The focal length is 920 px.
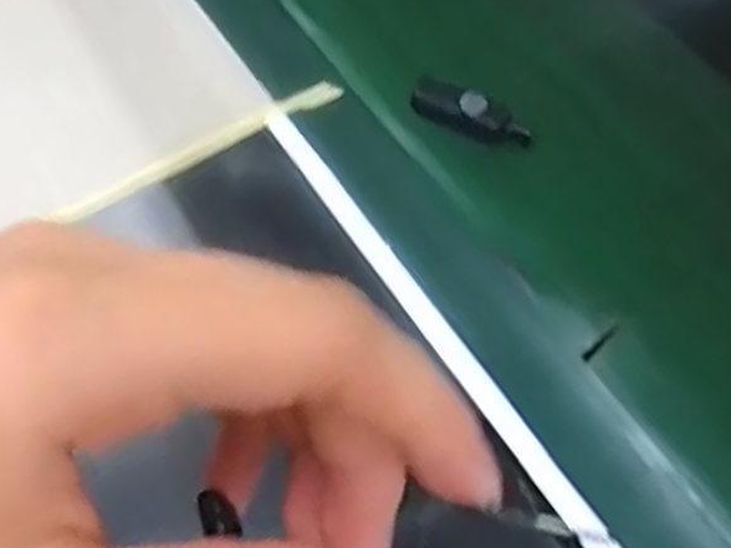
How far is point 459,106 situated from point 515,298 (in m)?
0.095

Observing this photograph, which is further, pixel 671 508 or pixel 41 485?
pixel 671 508

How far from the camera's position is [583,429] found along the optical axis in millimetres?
343

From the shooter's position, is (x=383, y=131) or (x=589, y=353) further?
(x=383, y=131)

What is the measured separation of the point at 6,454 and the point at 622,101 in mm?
396

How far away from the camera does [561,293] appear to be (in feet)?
1.272

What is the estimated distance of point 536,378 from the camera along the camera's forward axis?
14.07 inches

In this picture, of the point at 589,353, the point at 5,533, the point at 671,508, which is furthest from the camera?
the point at 589,353

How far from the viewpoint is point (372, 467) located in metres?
0.142

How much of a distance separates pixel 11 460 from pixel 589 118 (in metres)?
0.379

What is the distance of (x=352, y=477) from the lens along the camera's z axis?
14.2 cm

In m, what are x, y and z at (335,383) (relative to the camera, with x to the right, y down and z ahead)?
(-0.004, 0.014, 0.119)

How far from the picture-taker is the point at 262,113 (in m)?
0.419

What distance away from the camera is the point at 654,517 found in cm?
32.7

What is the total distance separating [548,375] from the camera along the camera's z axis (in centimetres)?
35.8

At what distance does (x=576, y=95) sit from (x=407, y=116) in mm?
86

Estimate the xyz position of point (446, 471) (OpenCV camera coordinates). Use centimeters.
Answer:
(1.1, 2.8, 13.3)

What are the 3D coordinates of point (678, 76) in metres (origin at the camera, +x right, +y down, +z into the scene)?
(0.154, -0.098, 0.463)

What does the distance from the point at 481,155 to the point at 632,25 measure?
12.6 centimetres

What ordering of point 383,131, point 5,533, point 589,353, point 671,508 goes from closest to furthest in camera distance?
point 5,533, point 671,508, point 589,353, point 383,131

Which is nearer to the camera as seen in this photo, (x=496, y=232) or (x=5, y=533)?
(x=5, y=533)

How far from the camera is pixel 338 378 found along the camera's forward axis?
11.8 centimetres

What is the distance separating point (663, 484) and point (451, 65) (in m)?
0.227
